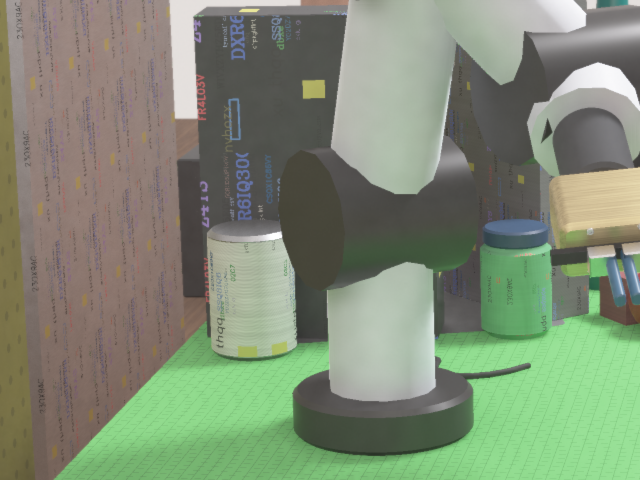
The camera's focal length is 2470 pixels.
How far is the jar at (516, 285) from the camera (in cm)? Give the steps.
Actual span ~ 10.6 cm
Opposite edges: (516, 219), (516, 339)
Span in pixels = 339 - 219 = 120 px
Distance from the camera = focal length * actual span / span in pixels = 2470 * 10.6 / 120 = 218.2 cm
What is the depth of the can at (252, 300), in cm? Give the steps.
Actual span ~ 12.4 cm
Opposite edges: (249, 219), (255, 360)
Span in pixels = sqrt((255 - 249)**2 + (360 - 219)**2) = 141 px
Distance from the camera = focal length * actual span / span in pixels = 2470 * 12.4 / 141 = 217.2 cm
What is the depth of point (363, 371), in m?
1.865
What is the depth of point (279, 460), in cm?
184.8
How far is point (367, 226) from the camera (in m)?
1.813
